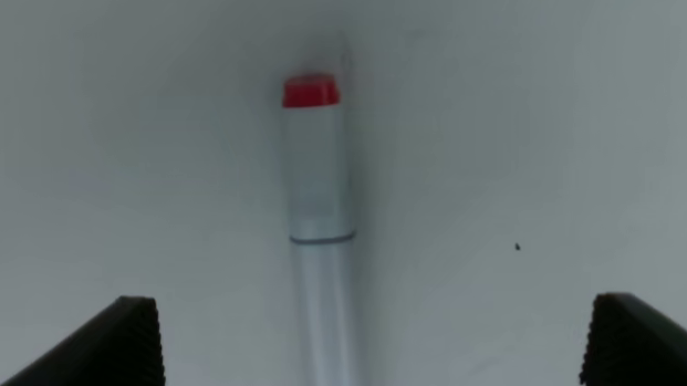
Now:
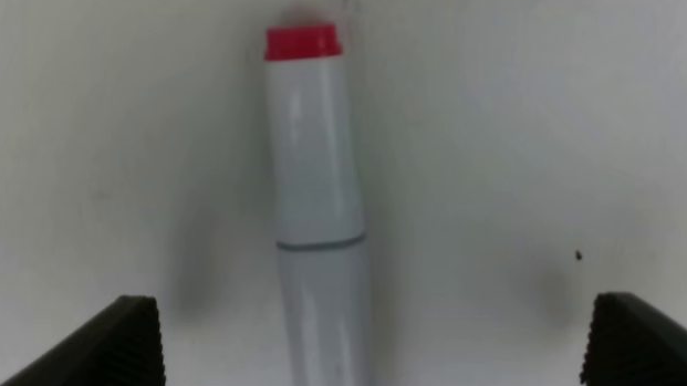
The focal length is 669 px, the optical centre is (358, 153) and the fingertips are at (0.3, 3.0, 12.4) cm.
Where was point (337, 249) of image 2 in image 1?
[336, 243]
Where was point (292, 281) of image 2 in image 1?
[301, 267]
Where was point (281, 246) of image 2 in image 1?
[292, 239]
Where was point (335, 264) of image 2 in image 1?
[334, 255]
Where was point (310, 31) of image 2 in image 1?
[316, 85]
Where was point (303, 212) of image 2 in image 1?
[307, 216]
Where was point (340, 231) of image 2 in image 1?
[337, 229]
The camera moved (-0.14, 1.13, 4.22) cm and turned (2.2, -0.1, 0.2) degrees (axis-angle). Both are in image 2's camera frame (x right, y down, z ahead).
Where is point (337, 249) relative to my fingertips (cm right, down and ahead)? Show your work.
Match in image 1: (336, 243)
Lens distortion: small
Without the rotation = (336, 243) rotated by (-2.2, 0.1, -0.2) degrees = (337, 269)
Disparity in y = 269 - 249 = 20 px
Pixels from centre = 269 - 153 = 116 px
Depth = (focal length * move down - pixels from centre * move ahead) / disparity = (669 * 1.13 - 116 * 4.22) / 20 = (755.97 - 489.52) / 20 = 266.45 / 20 = 13.3 cm
Right of the camera = (x - centre x) * depth / focal length = (337 - 358) * 13.3 / 669 = -0.4 cm
Down from the camera = (y - centre y) * depth / focal length = (249 - 153) * 13.3 / 669 = 1.9 cm
From the fingertips = (right, down, depth) - fingertips = (-0.4, 1.9, 13.3) - (0.3, 3.0, 12.4) = (-0.7, -1.1, 0.9) cm
Between the fingers? maybe
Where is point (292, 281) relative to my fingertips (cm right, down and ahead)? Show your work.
Match in image 1: (301, 267)
Lens distortion: small, but the shift is too small to rely on once the turn is undone
Depth: about 12.5 cm
Right of the camera = (x - centre x) * depth / focal length = (292 - 358) * 12.5 / 669 = -1.2 cm
Down from the camera = (y - centre y) * depth / focal length = (281 - 153) * 12.5 / 669 = 2.4 cm
From the fingertips = (right, down, depth) - fingertips = (-1.2, 2.4, 12.5) - (0.3, 3.0, 12.4) = (-1.5, -0.6, 0.1) cm
Between the fingers? yes
